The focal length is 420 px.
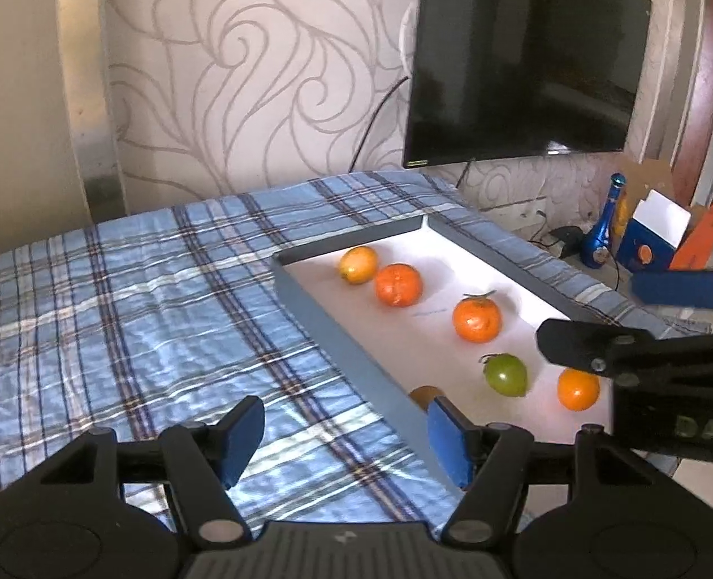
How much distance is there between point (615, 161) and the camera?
1287 millimetres

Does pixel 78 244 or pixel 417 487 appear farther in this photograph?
pixel 78 244

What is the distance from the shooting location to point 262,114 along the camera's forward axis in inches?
23.45

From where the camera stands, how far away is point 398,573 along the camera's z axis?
50 millimetres

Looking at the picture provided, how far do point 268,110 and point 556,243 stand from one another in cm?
97.0

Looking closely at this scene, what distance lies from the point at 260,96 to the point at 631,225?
1207mm

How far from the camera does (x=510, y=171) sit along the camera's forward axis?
983 millimetres

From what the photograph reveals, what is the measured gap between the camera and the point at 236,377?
0.925 feet

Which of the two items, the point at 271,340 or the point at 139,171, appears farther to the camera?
the point at 139,171

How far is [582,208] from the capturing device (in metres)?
1.31

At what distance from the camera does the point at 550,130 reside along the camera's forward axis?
86.9 cm

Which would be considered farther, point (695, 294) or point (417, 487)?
point (417, 487)

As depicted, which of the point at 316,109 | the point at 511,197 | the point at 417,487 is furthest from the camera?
the point at 511,197

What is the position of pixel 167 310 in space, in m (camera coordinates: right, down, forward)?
(-0.161, 0.017, 0.336)

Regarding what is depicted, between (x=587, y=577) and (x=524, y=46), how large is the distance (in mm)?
877

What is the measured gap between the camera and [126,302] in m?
0.34

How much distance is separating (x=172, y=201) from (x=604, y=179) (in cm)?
140.0

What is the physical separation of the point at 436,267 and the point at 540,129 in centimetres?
65.6

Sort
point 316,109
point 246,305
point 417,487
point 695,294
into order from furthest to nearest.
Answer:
1. point 316,109
2. point 246,305
3. point 417,487
4. point 695,294

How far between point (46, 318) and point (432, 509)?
0.36 metres

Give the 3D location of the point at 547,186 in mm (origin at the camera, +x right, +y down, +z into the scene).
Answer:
(548, -299, 1109)

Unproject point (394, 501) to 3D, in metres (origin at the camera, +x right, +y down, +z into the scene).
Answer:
(0.021, 0.115, 0.209)

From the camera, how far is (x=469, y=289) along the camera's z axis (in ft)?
1.25
